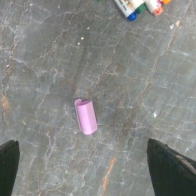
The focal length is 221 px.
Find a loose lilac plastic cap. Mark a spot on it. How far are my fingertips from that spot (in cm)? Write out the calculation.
Where the fingertips would meet: pixel (81, 143), depth ≈ 14.9 cm
Loose lilac plastic cap: pixel (85, 116), depth ≈ 27.0 cm
Ahead = object depth − fingertip depth = 27.0 − 14.9 = 12.1 cm
Right of the fingertips ≈ 0.3 cm
Down from the fingertips ≈ -1.8 cm
Distance = √(ahead² + right² + down²) = √(12.1² + 0.3² + (-1.8)²) = 12.2 cm
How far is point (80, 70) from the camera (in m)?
0.276
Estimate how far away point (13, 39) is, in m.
0.273
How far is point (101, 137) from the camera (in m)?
0.298
